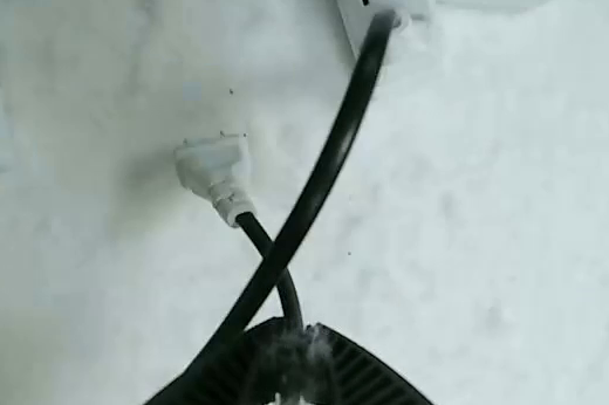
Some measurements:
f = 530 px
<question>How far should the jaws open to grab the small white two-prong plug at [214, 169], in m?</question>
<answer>around 0.023 metres</answer>
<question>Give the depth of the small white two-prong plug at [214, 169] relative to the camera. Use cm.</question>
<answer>around 18.5 centimetres</answer>
